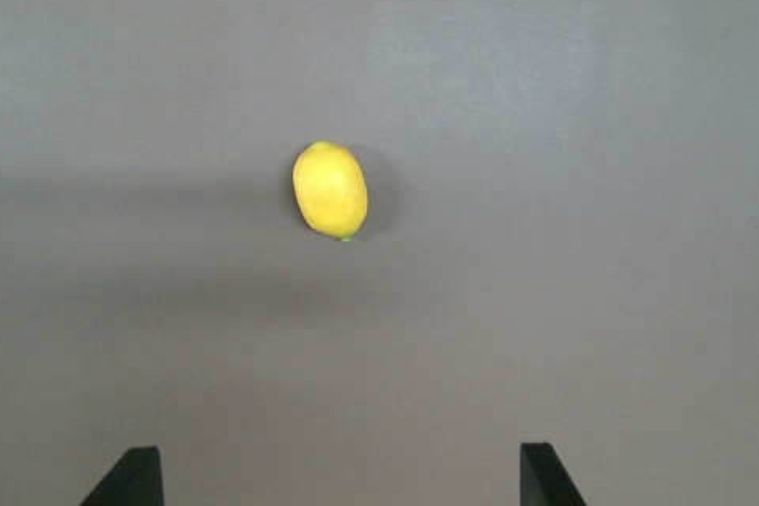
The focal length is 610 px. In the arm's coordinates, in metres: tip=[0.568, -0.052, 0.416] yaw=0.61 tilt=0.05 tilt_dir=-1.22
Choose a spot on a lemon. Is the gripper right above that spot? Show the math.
Lemon: at (328, 180)
Where the gripper would land: (372, 222)
Error right in the image: about -0.036 m
Error up in the image: about 0.045 m
Image right, in the arm's axes = (cos(yaw), sin(yaw)) = (cos(0.61), sin(0.61)) = (0.820, 0.573)
Image up, in the arm's axes = (-sin(yaw), cos(yaw)) = (-0.573, 0.820)
Move = error right * image right + error up * image up = -0.036 * (0.820, 0.573) + 0.045 * (-0.573, 0.820) = (-0.055, 0.016) m
Goal = tip + move = (0.568, -0.052) + (-0.055, 0.016) = (0.513, -0.036) m
Length of the move = sqrt((-0.055)^2 + 0.016^2) = 0.057 m
Lined up (within 0.02 m)? 0.057 >= 0.02, so no
